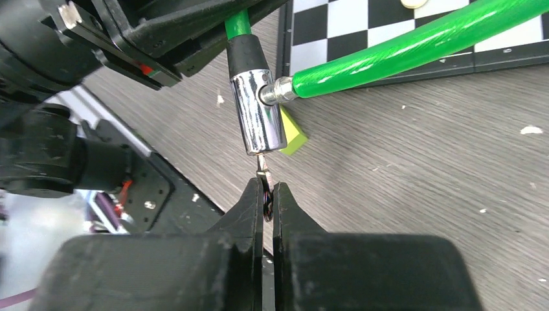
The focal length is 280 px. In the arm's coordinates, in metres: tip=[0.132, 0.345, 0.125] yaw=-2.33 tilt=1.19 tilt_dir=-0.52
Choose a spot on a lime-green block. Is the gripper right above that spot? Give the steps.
Lime-green block: pixel (296, 137)
Where the gripper would land: (337, 202)
Error right in the picture ≈ -0.027 m
Error up in the picture ≈ 0.056 m
Picture right, in the arm's axes = (cos(yaw), sin(yaw)) = (cos(-2.33), sin(-2.33)) = (-0.688, -0.725)
Picture up, in the arm's axes = (-sin(yaw), cos(yaw)) = (0.725, -0.688)
Move = error right × picture right + error up × picture up = -0.027 × (-0.688, -0.725) + 0.056 × (0.725, -0.688) = (0.059, -0.019) m
New position = tip + move = (0.132, 0.345) + (0.059, -0.019) = (0.191, 0.326) m
Distance to move = √(0.059² + (-0.019)²) = 0.062 m
Lined up (within 0.02 m)? 0.062 ≥ 0.02, so no
